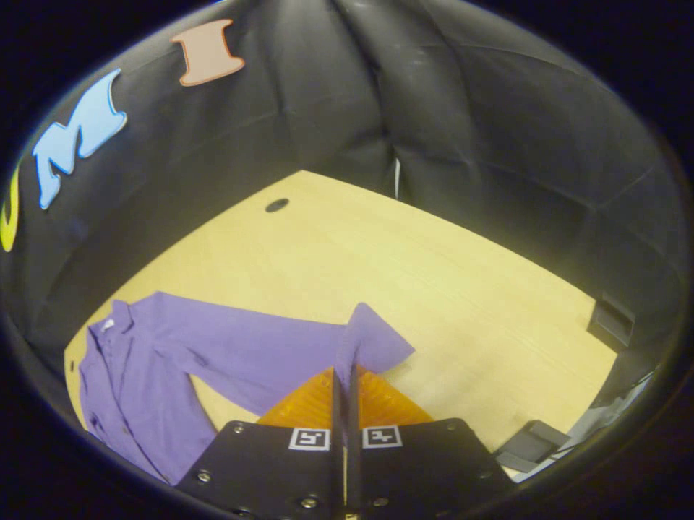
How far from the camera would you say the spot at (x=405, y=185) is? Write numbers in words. fifty-nine centimetres
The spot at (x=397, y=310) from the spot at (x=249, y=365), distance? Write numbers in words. sixteen centimetres
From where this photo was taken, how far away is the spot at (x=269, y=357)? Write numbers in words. twenty centimetres
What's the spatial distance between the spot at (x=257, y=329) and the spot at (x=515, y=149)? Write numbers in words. fifty-three centimetres
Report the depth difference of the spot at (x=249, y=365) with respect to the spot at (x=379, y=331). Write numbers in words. three centimetres
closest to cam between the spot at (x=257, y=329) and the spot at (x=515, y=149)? the spot at (x=257, y=329)
